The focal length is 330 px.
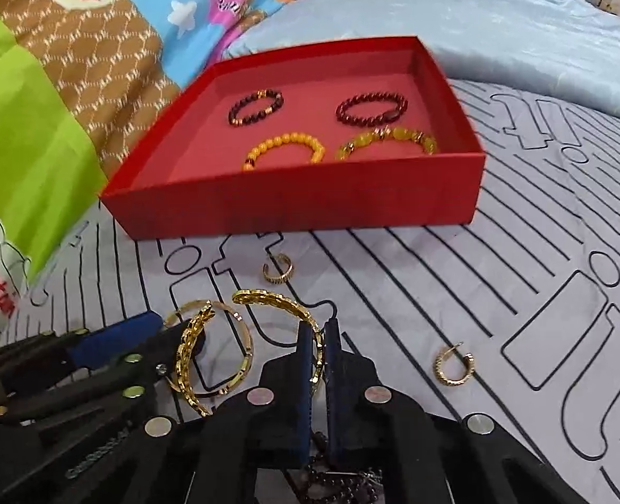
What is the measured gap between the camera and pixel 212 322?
17.1 centimetres

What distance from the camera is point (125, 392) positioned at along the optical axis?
8.0cm

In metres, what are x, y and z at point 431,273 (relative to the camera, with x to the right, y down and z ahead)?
(0.063, 0.011, 0.162)

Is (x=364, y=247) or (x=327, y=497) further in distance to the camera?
(x=364, y=247)

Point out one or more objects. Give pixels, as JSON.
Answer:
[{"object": "dark purple beaded strand", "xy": [343, 483]}, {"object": "chunky gold chain-link cuff bracelet", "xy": [258, 300]}]

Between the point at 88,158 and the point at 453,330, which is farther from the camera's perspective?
the point at 88,158

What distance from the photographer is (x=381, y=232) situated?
0.19 meters

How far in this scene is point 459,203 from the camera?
0.16 meters

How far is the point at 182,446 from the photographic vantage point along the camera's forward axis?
2.55 inches

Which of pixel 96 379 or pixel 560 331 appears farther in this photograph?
pixel 560 331

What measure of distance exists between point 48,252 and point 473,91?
45.9cm

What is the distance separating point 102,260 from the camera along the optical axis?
222 millimetres

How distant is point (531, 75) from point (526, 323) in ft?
0.94

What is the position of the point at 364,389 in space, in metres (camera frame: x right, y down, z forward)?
(0.014, 0.036, 0.081)

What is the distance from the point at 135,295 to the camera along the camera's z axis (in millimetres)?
194

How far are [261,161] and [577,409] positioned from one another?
0.870ft

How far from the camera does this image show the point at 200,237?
0.21 meters

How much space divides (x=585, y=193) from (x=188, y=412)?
0.934 feet
